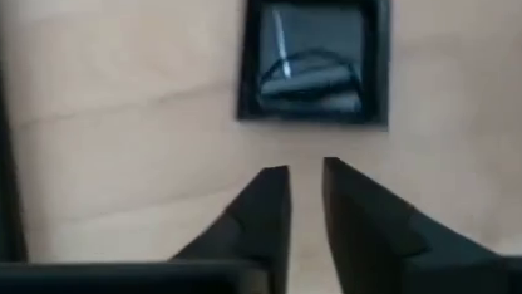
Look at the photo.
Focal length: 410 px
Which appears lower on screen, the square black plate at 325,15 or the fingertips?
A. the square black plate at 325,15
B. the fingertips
B.
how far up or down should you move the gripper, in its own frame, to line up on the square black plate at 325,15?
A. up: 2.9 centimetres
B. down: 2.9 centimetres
A.
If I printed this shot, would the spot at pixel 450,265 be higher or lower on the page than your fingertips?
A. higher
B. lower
B.
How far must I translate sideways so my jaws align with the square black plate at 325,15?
Right: 1.7 centimetres
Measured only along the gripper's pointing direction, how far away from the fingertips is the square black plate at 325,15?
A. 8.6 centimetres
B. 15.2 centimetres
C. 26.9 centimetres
A.
